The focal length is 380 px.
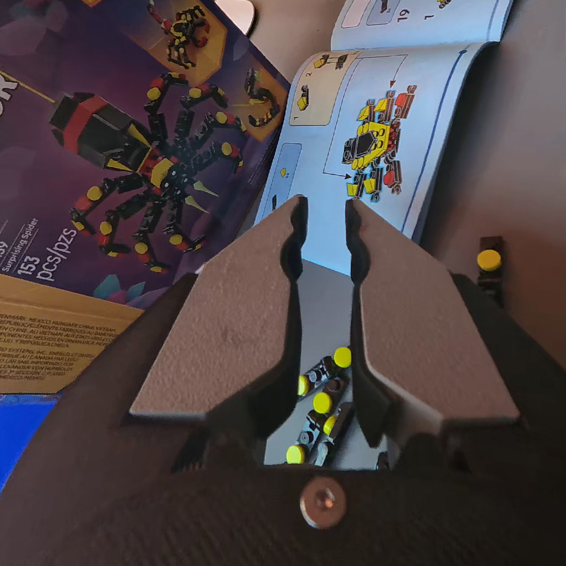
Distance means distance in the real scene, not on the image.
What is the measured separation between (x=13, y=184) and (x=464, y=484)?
172 mm

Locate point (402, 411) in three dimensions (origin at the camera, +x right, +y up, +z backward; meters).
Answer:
(0.022, -0.022, -0.068)

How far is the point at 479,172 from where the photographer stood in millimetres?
149

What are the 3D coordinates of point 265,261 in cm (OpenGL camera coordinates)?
(-0.3, 0.6, -10.0)

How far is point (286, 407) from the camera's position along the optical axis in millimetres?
80

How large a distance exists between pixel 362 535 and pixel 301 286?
14.7cm

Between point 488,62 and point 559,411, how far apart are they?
6.42 inches

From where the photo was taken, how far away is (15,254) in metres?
0.165

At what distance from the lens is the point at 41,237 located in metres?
0.168

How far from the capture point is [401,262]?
95 mm

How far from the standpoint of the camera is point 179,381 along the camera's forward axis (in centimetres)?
7.5

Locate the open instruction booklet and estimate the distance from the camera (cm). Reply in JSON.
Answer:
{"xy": [385, 136], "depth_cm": 16.3}

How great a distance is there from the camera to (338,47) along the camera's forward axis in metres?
0.215

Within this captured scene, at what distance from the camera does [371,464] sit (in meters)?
0.154
